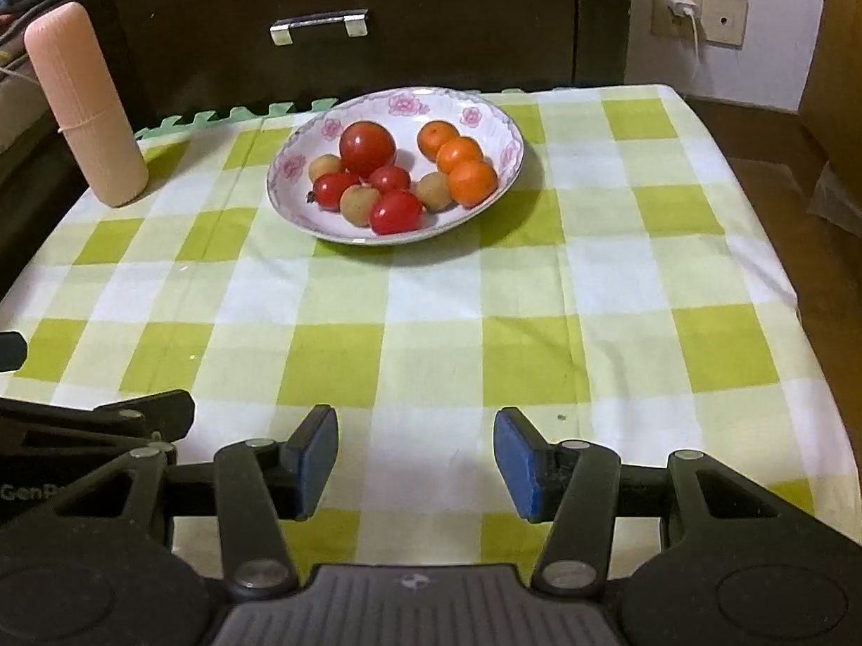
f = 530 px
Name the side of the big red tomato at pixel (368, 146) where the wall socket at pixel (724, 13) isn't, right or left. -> left
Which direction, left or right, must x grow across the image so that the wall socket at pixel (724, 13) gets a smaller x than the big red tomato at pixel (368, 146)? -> left
